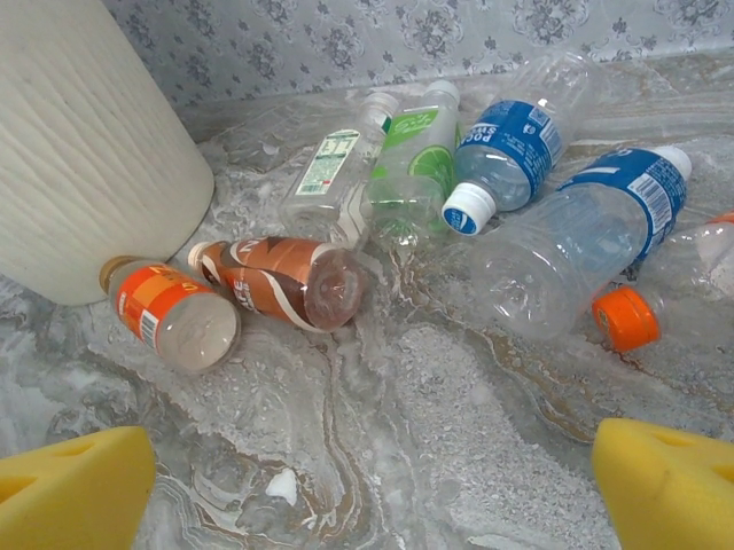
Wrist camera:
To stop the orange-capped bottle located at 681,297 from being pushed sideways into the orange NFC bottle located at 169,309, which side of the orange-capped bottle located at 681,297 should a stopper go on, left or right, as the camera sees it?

left

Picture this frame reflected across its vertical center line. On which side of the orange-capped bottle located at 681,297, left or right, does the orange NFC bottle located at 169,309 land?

right

